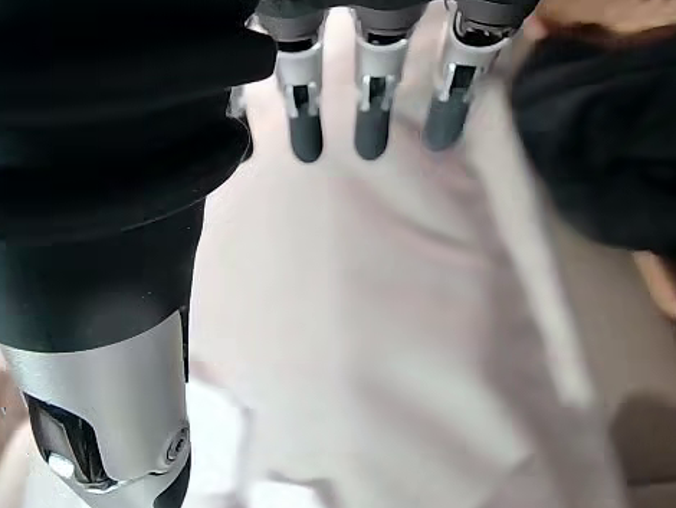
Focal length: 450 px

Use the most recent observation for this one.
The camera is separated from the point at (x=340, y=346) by 35.6 centimetres.
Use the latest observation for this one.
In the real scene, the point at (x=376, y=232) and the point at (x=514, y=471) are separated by 21.2 centimetres, point to point.
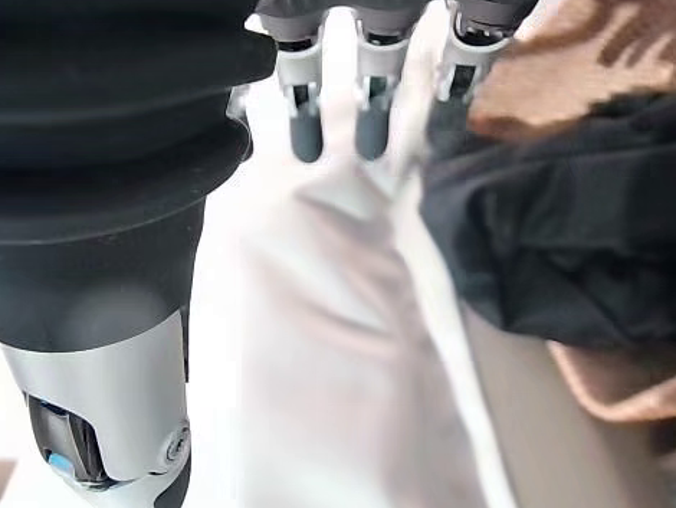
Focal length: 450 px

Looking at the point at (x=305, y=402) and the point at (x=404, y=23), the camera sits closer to the point at (x=404, y=23).
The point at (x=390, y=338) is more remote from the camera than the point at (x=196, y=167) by 35.9 centimetres.
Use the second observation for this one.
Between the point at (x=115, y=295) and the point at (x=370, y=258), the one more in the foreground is the point at (x=115, y=295).
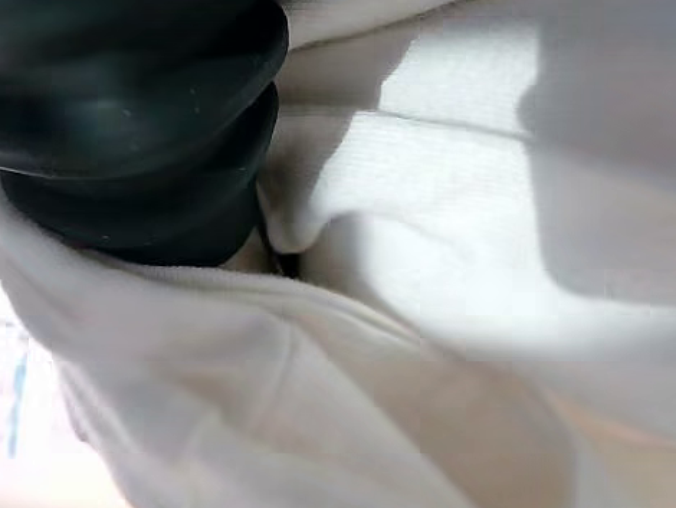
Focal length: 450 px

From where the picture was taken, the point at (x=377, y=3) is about 6.4 centimetres away.
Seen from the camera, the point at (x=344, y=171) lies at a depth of 7.8 centimetres.
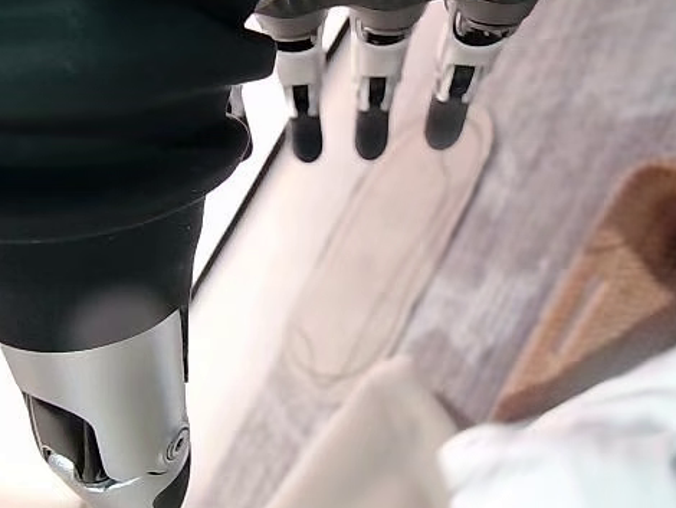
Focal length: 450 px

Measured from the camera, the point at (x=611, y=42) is 90.2 centimetres away.
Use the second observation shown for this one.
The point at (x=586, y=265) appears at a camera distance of 37.6 centimetres.
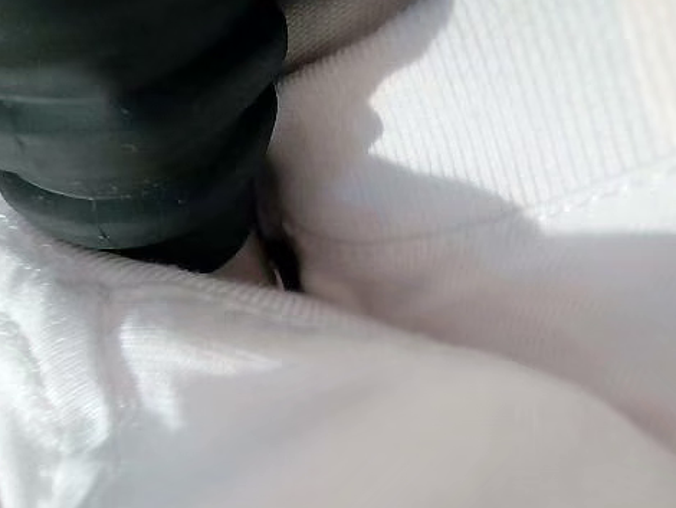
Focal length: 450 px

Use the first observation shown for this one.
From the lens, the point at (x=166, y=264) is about 6.3 centimetres away.
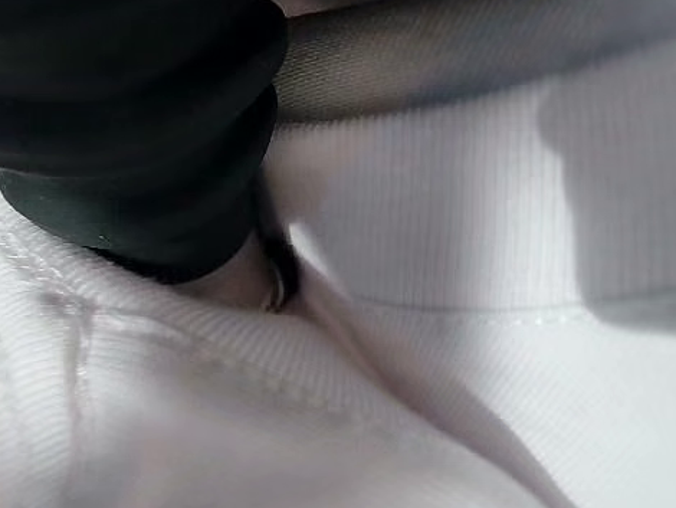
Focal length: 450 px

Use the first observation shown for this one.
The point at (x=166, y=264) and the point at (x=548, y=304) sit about 41.4 centimetres from each other.
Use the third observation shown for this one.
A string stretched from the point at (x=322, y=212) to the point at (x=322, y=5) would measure 3.2 centimetres.
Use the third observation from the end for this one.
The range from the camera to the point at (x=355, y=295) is 112.8 centimetres.
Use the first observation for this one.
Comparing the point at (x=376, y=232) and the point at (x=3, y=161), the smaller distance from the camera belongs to the point at (x=3, y=161).
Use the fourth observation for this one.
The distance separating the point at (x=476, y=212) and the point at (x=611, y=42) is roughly 38.9 centimetres.
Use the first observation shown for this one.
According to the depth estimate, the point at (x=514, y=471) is 31.6 centimetres from the camera.
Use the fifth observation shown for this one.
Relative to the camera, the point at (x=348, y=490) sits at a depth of 7.2 centimetres.
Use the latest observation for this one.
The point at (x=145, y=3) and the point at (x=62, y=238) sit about 3.5 centimetres from each other.
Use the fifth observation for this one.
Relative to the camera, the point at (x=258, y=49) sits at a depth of 5.9 centimetres.
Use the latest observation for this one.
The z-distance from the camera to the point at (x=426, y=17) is 7.2 centimetres.
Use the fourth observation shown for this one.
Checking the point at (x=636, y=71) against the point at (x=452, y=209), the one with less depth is the point at (x=636, y=71).
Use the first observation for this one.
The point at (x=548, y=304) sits 41.6 centimetres from the camera.
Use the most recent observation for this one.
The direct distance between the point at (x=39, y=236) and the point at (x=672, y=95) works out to 10.3 centimetres.
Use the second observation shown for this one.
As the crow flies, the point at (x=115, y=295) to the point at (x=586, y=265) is 38.9 centimetres.
